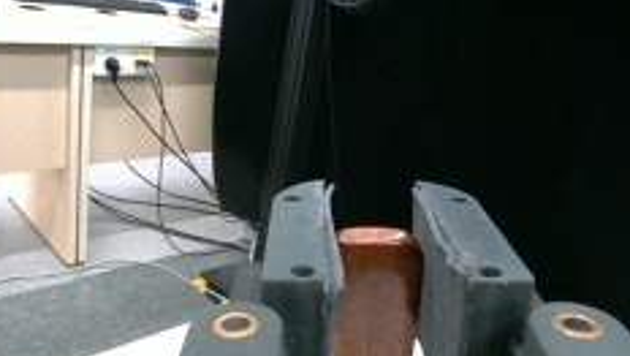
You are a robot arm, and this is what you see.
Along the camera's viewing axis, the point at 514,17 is 1.23m out.
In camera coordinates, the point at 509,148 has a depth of 1.28m.
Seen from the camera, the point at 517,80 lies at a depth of 1.24m.
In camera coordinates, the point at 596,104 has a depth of 1.15m.
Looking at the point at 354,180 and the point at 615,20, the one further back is the point at 354,180.
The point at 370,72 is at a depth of 1.48m.
